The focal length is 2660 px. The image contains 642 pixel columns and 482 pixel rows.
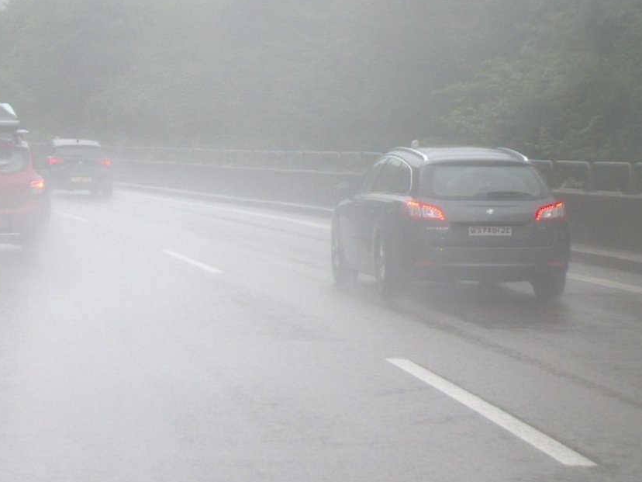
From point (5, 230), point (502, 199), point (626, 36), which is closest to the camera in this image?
point (502, 199)

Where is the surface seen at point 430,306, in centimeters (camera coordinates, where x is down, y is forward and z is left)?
(58, 2418, -99)

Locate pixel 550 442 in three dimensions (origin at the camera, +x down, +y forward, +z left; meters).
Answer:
(1.01, 13.52, -1.15)

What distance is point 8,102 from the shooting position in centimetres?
3210

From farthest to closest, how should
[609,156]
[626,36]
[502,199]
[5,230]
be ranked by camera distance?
1. [626,36]
2. [609,156]
3. [5,230]
4. [502,199]

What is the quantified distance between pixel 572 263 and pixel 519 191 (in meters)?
0.81

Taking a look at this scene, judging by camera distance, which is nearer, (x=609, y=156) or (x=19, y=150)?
(x=19, y=150)

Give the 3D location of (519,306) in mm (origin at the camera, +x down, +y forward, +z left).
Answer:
(585, 24170, -1792)

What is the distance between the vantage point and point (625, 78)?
56940 mm

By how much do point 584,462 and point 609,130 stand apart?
151ft

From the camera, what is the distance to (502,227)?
23.9 metres

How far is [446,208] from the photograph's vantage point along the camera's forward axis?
24.1 metres

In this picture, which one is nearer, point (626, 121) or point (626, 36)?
point (626, 121)

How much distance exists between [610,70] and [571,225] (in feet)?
108

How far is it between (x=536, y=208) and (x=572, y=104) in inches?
1391

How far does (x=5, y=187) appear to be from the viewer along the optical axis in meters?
31.9

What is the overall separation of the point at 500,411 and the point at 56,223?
17.7 m

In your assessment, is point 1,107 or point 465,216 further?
point 1,107

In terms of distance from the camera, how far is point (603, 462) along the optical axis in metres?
12.7

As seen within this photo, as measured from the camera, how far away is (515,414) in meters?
14.9

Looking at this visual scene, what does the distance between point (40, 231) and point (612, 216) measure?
9797 mm

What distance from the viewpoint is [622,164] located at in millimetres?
56298

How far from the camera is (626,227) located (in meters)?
24.2
